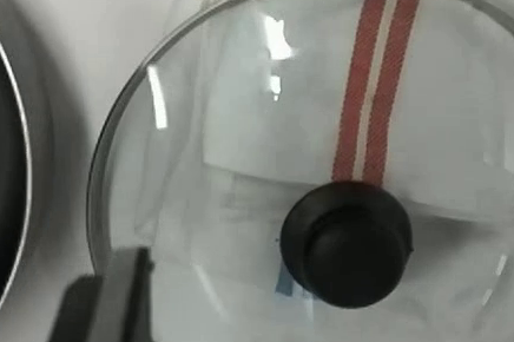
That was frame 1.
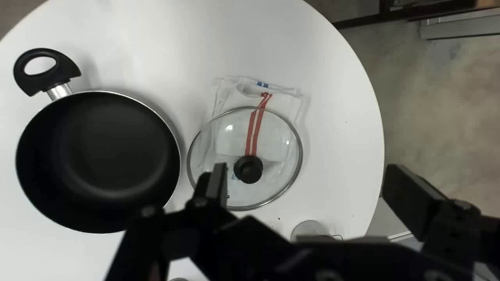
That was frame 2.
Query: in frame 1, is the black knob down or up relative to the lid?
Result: down
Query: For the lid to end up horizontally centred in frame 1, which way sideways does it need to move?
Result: left
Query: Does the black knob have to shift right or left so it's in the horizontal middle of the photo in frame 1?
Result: left
